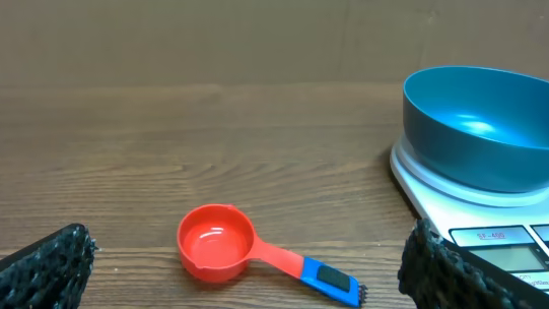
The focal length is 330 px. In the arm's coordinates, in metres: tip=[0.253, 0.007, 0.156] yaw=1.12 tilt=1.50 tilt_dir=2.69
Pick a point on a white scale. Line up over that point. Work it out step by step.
White scale: pixel (513, 228)
Going straight down, the gripper lands: below the picture
Gap right in the picture ≈ 0.224 m
Gap up in the picture ≈ 0.133 m
Picture right, in the arm's axes = (cos(yaw), sin(yaw)) = (cos(1.12), sin(1.12)) = (0.436, 0.900)
Picture up, in the arm's axes = (-sin(yaw), cos(yaw)) = (-0.900, 0.436)
Move = gap right * picture right + gap up * picture up = 0.224 * (0.436, 0.900) + 0.133 * (-0.900, 0.436) = (-0.022, 0.260) m
Target = tip + move = (0.253, 0.007) + (-0.022, 0.260) = (0.231, 0.267) m
Distance to move = sqrt((-0.022)^2 + 0.260^2) = 0.261 m
Lined up before moving (within 0.02 m)? 0.261 >= 0.02, so no
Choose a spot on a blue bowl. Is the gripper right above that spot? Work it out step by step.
Blue bowl: pixel (489, 117)
Going straight down, the gripper lands: below the picture
Gap right in the picture ≈ 0.273 m
Gap up in the picture ≈ 0.267 m
Picture right, in the arm's axes = (cos(yaw), sin(yaw)) = (cos(1.12), sin(1.12)) = (0.436, 0.900)
Picture up, in the arm's axes = (-sin(yaw), cos(yaw)) = (-0.900, 0.436)
Move = gap right * picture right + gap up * picture up = 0.273 * (0.436, 0.900) + 0.267 * (-0.900, 0.436) = (-0.121, 0.362) m
Target = tip + move = (0.253, 0.007) + (-0.121, 0.362) = (0.132, 0.369) m
Distance to move = sqrt((-0.121)^2 + 0.362^2) = 0.382 m
Lined up (within 0.02 m)? 0.382 >= 0.02, so no
